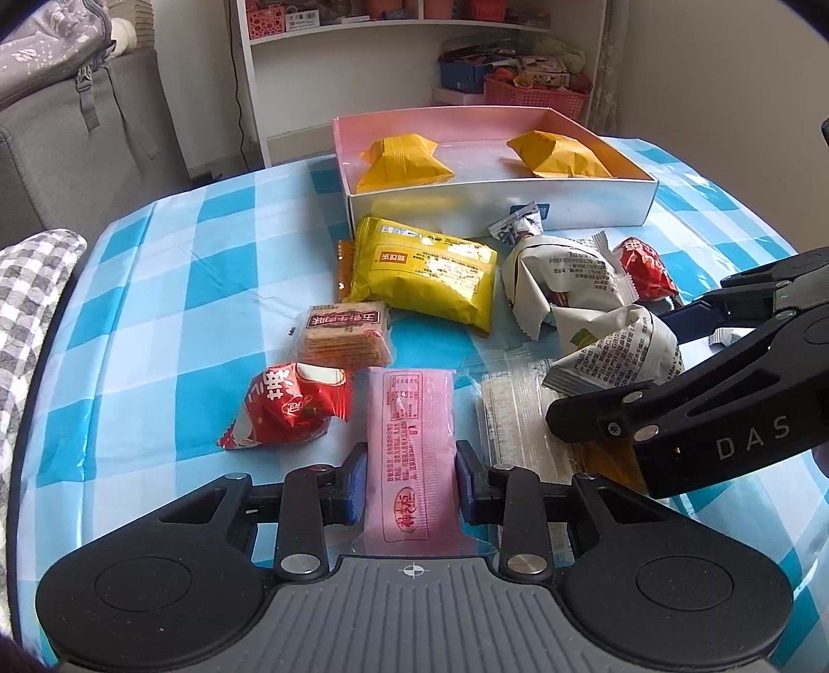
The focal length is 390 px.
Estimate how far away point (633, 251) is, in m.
0.201
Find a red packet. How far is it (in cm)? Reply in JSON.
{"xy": [289, 405], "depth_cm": 14.7}
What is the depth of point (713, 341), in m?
0.197
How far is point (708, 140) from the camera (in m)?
0.688
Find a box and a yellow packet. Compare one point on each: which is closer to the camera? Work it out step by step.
Box: at (591, 204), depth ~ 25.5 cm
Yellow packet: at (415, 269), depth ~ 20.0 cm
Comparison: 20.0 < 25.5
Answer: yellow packet
